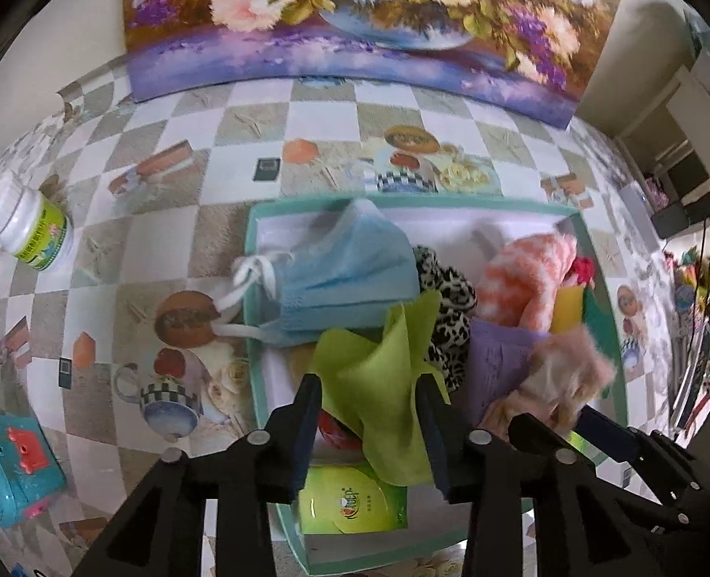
**Question:** Order the lime green cloth located at <382, 376> and the purple tube located at <493, 361> by distance to the camera: which is closest?
**Answer:** The lime green cloth

**Question:** Find the distance between the leopard scrunchie located at <452, 308> and the camera. Give it in inches.
**Answer:** 6.5 inches

**Question:** Can you measure the orange-white fuzzy sock located at <527, 274> to the leopard scrunchie located at <452, 308> (inches)?
**Answer:** 2.1 inches

**Question:** How much is the distance from the green packet located at <353, 501> to the teal-rimmed white box located at <252, 228> (inches)?
**Answer:** 6.8 inches

**Question:** How far off is the purple tube located at <493, 361> from the point at <399, 173> (inches)?
**Answer:** 6.6 inches

**Question:** Q: distance between the point at <344, 292> and the lime green cloth located at <382, 376> (inches)?
**Answer:** 2.0 inches

**Question:** Length of the straight line joining the point at <529, 210> and the blue face mask located at <339, 269> (inches)?
**Answer:** 7.3 inches

**Question:** Depth reading at the orange-white fuzzy sock located at <527, 274> (inches)?
**Answer:** 6.4 inches

